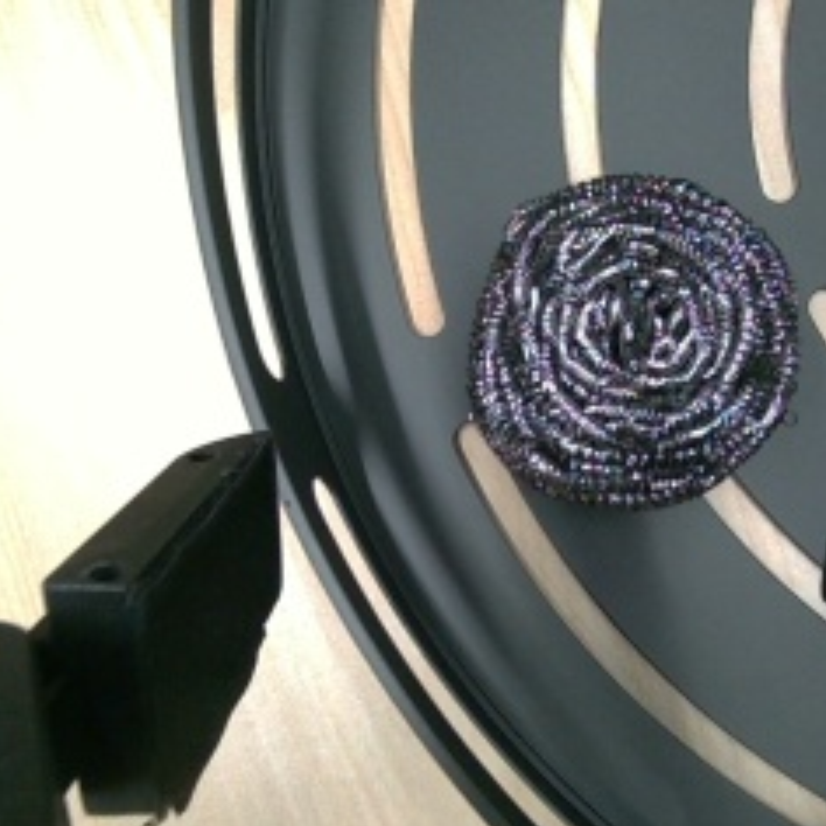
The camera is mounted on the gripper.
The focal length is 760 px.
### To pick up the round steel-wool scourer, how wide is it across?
56 mm

